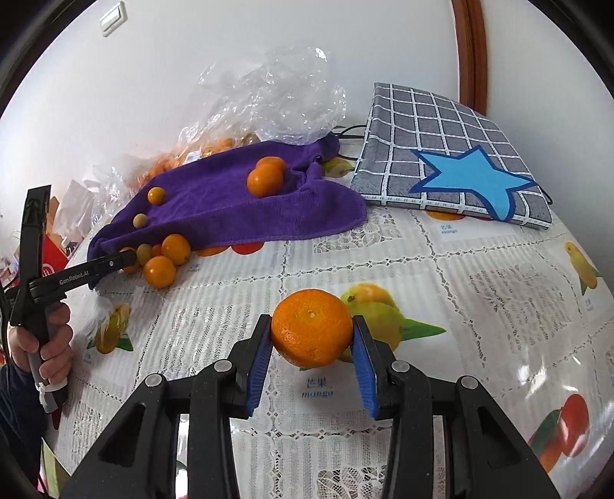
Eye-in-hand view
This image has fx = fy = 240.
- Width across the large orange at (x=312, y=328), please. Give it in inches. Format: JSON
- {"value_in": 1.5}
- Distance from camera: which is greater, the large orange at (x=312, y=328) or the purple towel at (x=288, y=213)? Format: JSON
- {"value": "purple towel"}
